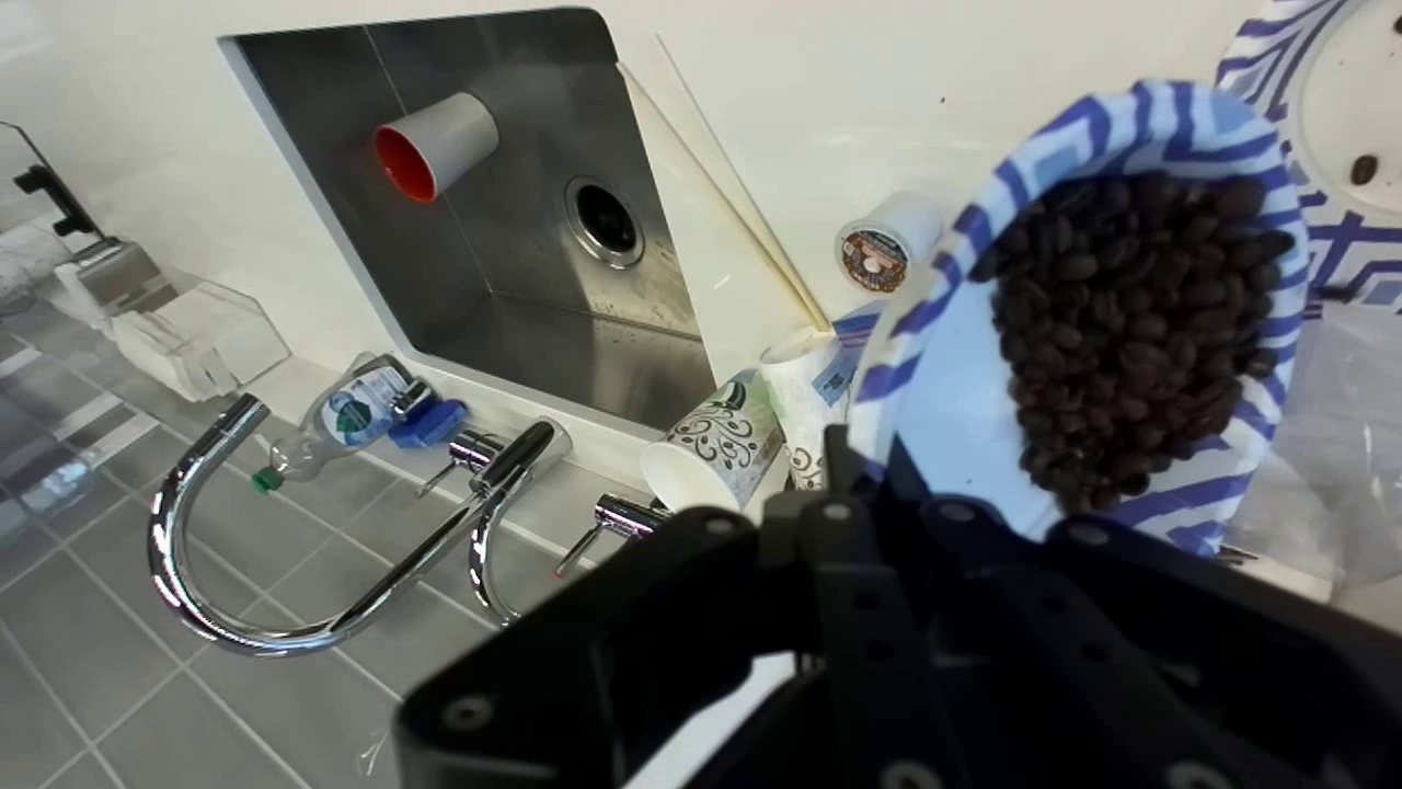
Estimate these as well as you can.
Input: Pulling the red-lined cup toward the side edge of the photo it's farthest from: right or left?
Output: right
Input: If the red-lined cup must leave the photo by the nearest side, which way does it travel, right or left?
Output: left
